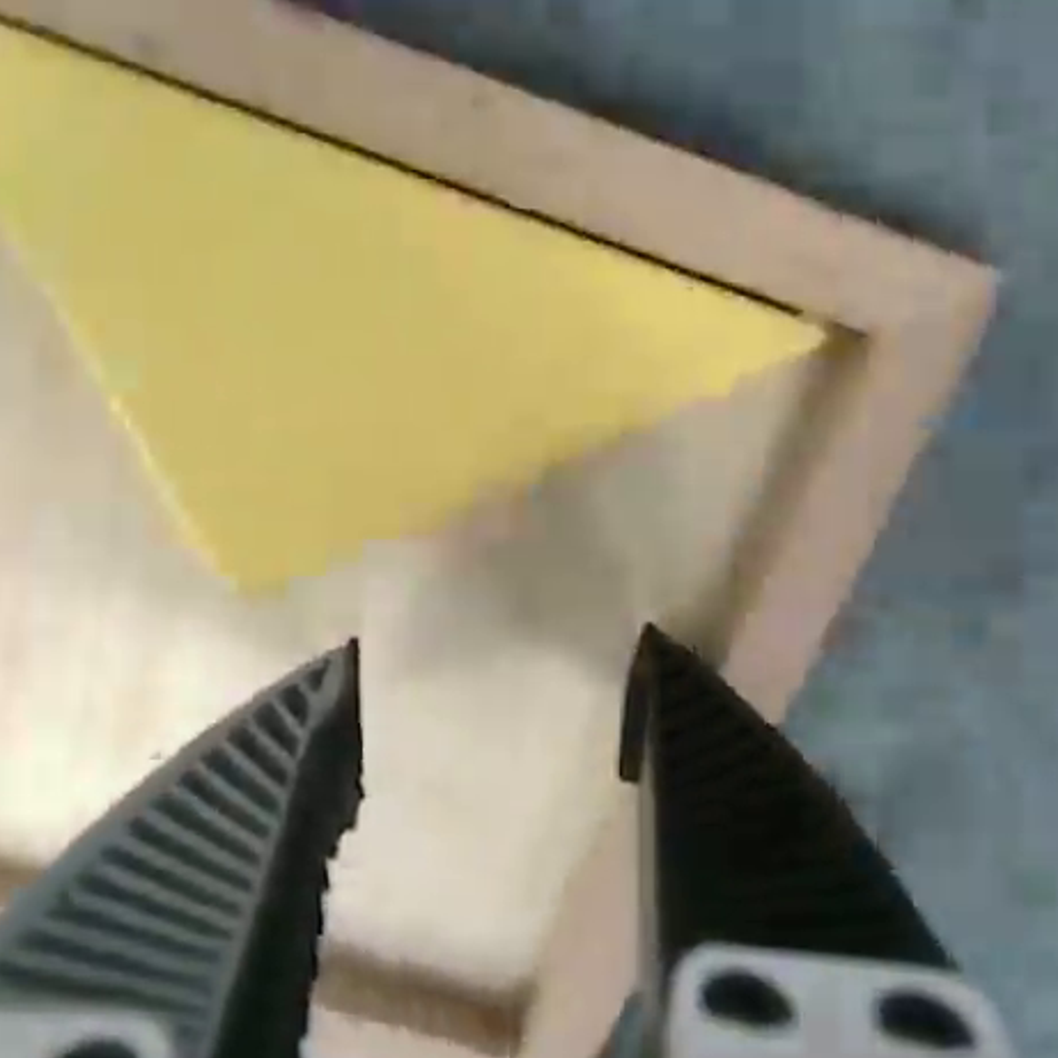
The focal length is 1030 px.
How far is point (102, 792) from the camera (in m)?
0.14
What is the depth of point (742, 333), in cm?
10.6
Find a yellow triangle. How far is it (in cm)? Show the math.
Position in the image: (338, 345)
Edges: (207, 553), (356, 153)
Span in the image = √((356 − 207)² + (553 − 153)²) = 427 px
Actual span ≈ 4.5 cm
Distance = focal length × actual span ÷ span in the image = 1030 × 4.5 ÷ 427 = 10.9 cm
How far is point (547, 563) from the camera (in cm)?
12.1
